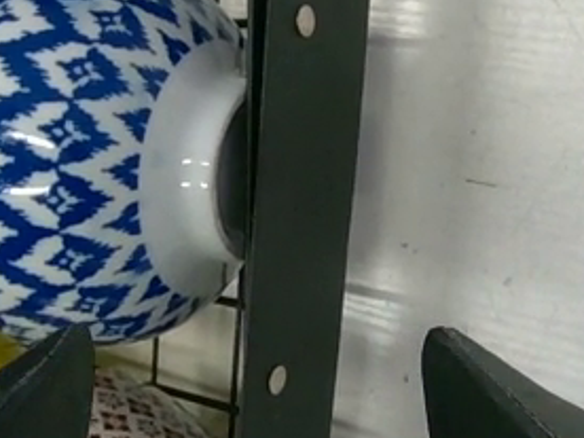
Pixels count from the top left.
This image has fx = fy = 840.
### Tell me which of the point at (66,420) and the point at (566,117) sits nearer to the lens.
the point at (66,420)

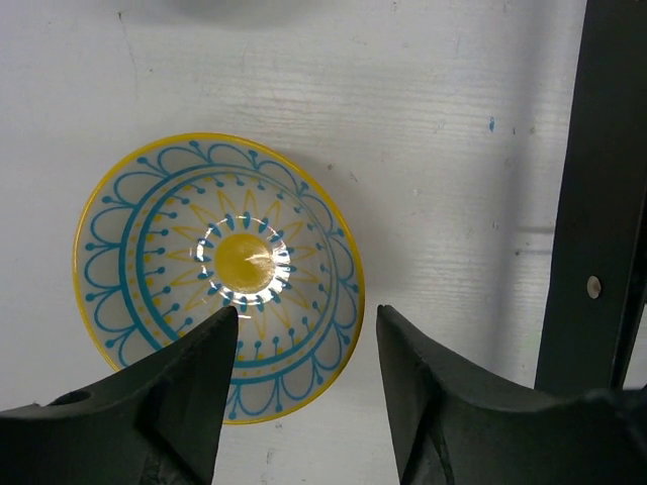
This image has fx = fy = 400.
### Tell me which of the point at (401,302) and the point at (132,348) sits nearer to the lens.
the point at (132,348)

